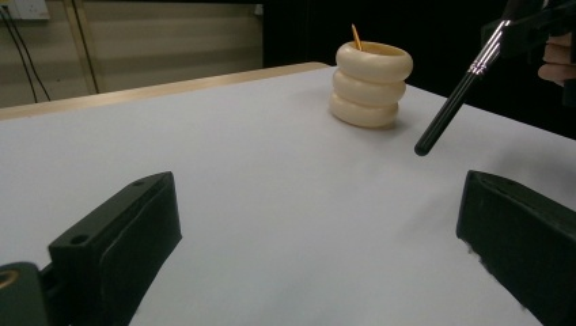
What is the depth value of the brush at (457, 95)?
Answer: 22.9 centimetres
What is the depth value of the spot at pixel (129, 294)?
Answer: 6.7 centimetres
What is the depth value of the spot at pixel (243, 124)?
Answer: 38.6 centimetres
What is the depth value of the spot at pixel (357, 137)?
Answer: 38.8 centimetres
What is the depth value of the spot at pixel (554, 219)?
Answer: 6.2 centimetres
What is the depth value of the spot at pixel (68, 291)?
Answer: 5.6 centimetres
